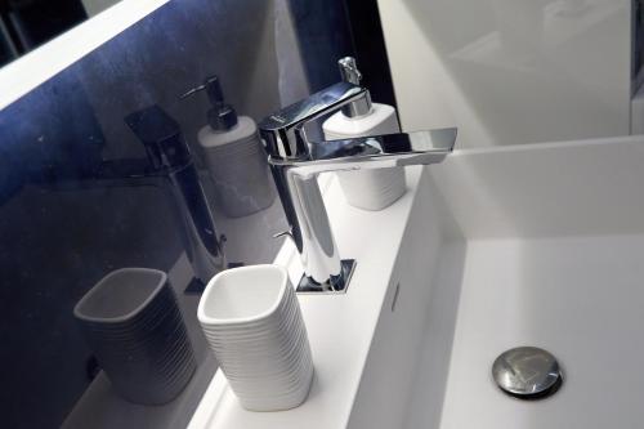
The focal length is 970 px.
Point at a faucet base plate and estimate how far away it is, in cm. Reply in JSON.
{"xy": [329, 286], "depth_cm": 87.4}
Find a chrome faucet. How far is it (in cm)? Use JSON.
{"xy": [331, 156], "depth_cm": 79.2}
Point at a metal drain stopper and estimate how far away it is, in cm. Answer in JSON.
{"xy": [527, 372], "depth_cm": 86.7}
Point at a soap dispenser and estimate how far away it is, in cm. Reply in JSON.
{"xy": [363, 126], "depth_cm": 91.4}
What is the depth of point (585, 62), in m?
0.988
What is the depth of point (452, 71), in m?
1.048
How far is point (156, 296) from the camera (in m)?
0.739
